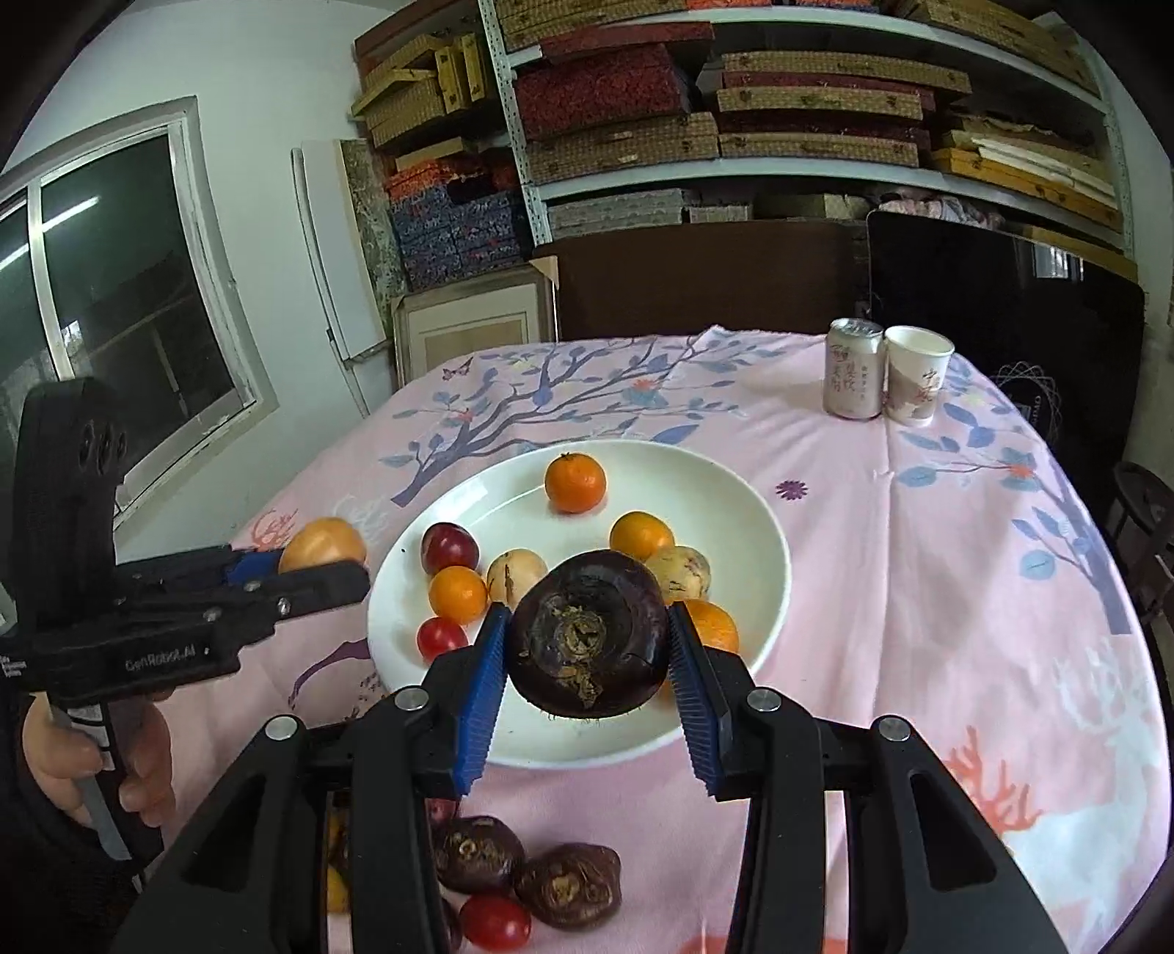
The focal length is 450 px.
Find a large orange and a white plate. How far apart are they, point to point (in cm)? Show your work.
Large orange: pixel (577, 481), depth ≈ 32.0 cm
White plate: pixel (711, 508), depth ≈ 29.8 cm
Difference across the image ≈ 9.3 cm
Depth difference = 32.0 - 29.8 = 2.2 cm
Straight-line distance = √(difference across the image² + depth difference²) = √(9.3² + 2.2²) = 9.6 cm
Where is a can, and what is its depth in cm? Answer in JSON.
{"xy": [853, 369], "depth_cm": 36.0}
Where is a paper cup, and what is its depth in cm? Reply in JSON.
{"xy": [919, 356], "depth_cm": 31.2}
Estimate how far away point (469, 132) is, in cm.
123.8
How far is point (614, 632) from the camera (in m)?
0.111
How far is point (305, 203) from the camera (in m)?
1.021
